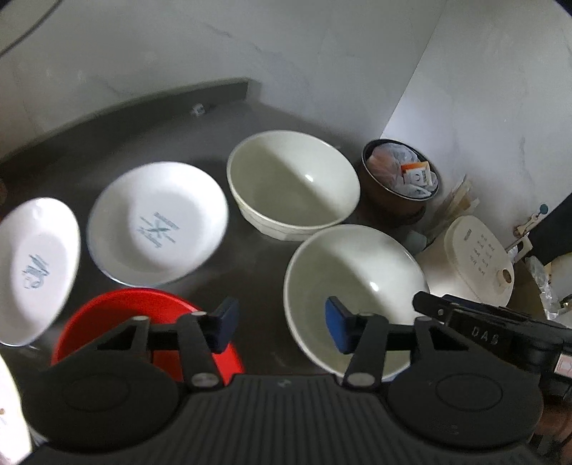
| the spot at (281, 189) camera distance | 364 millimetres |
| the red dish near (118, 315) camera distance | 192 millimetres |
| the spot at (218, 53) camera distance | 372 millimetres |
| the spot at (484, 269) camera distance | 377 millimetres |
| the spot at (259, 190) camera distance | 354 millimetres |
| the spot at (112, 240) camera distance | 268 millimetres |
